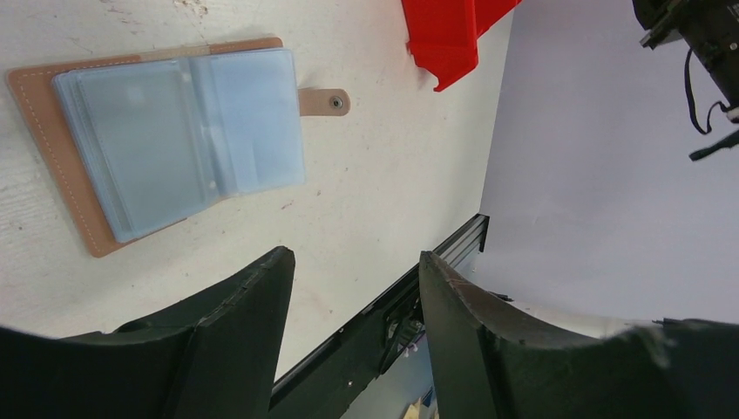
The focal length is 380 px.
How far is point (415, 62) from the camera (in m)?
0.43
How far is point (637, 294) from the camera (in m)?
0.70
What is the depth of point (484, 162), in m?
0.74
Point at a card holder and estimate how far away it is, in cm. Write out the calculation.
Location: (183, 122)
Endpoints: (82, 161), (296, 89)
Apparent size = sqrt((296 - 82)^2 + (161 - 89)^2) = 226 px
Actual size: about 13.3 cm
Distance from the camera = focal length * actual size / apparent size = 380 * 13.3 / 226 = 22.4 cm
